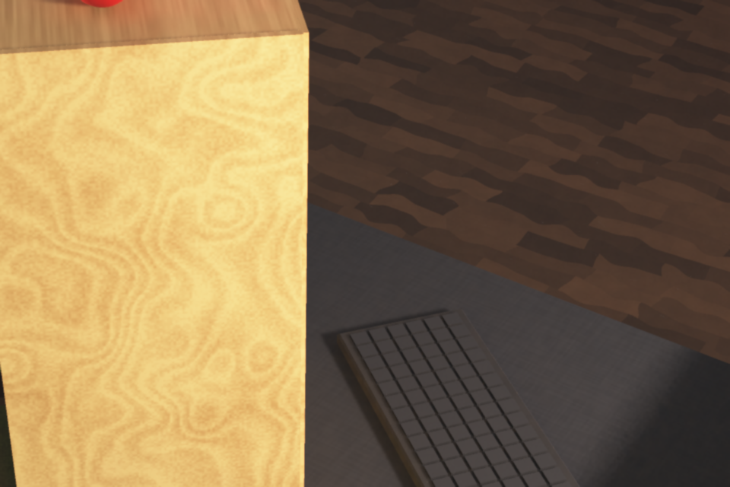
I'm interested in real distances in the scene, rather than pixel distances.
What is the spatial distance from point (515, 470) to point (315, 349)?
252mm

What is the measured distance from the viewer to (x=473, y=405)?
145.9 cm

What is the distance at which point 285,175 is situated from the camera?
1046 mm

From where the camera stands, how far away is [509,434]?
1427mm

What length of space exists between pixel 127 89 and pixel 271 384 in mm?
265

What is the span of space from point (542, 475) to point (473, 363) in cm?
15.4

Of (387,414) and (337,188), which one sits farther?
(337,188)

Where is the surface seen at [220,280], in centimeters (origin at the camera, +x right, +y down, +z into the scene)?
(-9.8, 2.5, 108.5)

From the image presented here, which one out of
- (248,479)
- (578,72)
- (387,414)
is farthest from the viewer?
(578,72)

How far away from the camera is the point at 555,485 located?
1376 mm

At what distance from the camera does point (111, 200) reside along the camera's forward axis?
103.1 cm

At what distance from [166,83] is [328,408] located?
21.74 inches

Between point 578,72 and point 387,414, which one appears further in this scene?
point 578,72

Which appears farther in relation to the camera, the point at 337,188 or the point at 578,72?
the point at 578,72

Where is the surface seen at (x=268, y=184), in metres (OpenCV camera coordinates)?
(-0.063, -0.038, 1.047)

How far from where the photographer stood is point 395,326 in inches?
60.89

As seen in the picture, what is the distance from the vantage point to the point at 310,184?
3.48 m

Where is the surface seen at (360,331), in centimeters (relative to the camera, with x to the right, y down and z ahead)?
(-0.4, 8.4, 154.4)

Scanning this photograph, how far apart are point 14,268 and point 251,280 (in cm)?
15.7

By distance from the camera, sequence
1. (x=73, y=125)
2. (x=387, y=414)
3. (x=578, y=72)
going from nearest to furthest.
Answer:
(x=73, y=125) → (x=387, y=414) → (x=578, y=72)

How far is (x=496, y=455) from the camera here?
1.41m

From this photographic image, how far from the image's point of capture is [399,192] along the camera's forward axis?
11.371 ft

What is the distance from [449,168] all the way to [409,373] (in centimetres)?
208.2
